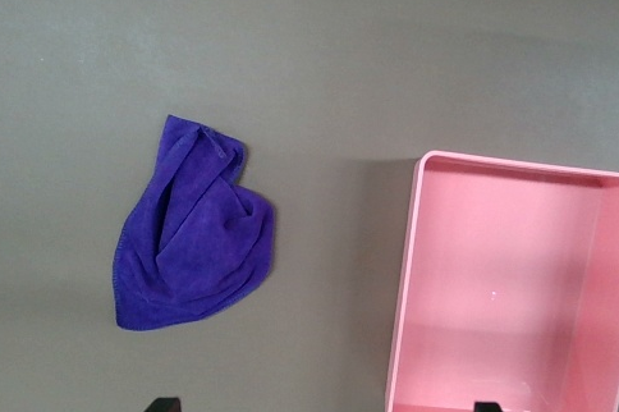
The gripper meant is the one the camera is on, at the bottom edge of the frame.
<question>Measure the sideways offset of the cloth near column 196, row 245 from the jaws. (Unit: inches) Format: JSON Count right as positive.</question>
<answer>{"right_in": -6.7}</answer>
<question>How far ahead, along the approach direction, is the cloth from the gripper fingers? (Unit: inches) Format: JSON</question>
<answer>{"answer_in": 15.0}</answer>
